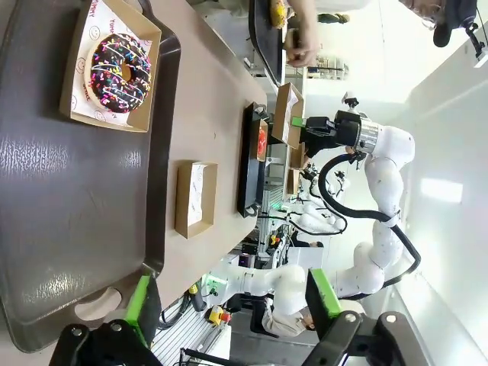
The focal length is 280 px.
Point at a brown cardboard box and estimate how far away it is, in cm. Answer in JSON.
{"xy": [184, 225], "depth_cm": 51.6}
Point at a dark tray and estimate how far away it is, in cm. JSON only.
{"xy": [81, 234], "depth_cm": 29.1}
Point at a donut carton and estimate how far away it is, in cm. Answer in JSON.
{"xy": [104, 18], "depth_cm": 25.1}
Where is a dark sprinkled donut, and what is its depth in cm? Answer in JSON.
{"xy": [120, 95], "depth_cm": 27.0}
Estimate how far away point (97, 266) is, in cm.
31.8
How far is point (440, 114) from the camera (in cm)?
285.3
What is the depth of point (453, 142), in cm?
251.2
